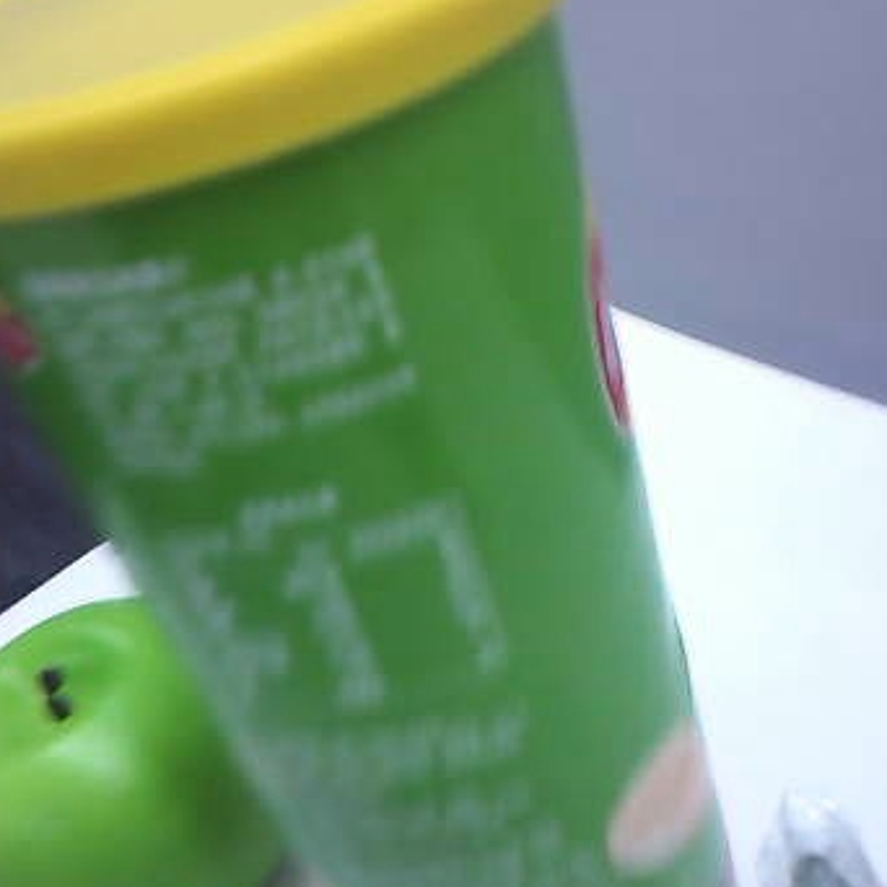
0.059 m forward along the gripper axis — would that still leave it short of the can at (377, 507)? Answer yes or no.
No.

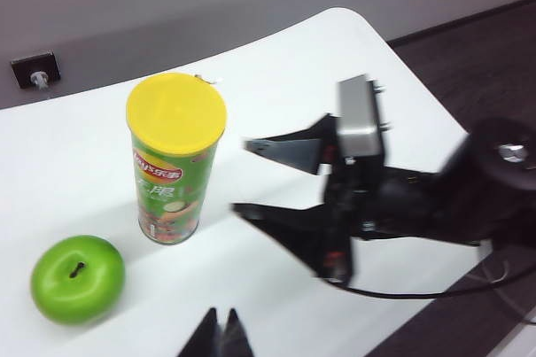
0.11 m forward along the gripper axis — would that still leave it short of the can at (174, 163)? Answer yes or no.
Yes.

